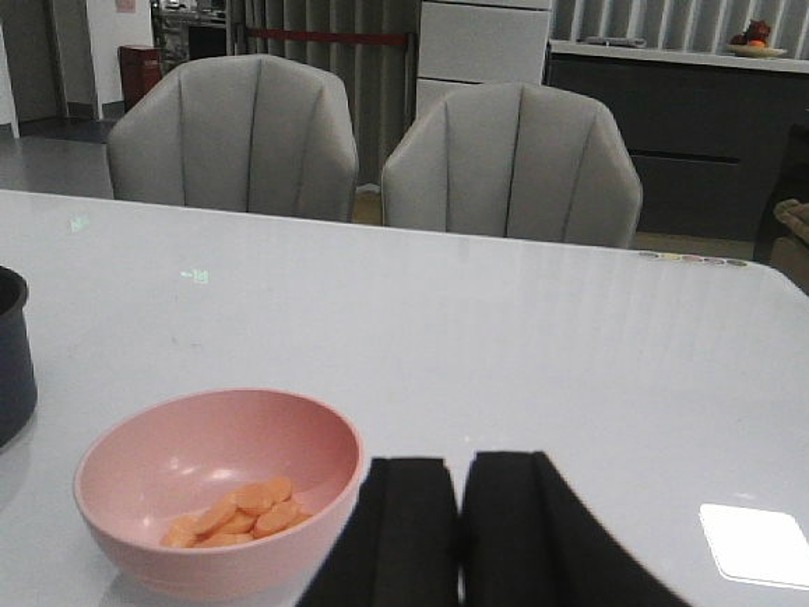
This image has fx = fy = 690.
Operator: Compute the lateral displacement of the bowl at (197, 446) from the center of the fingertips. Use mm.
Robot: left: 140
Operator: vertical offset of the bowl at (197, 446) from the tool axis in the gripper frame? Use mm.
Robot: down: 129
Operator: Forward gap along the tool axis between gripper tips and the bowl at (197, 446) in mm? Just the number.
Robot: 234
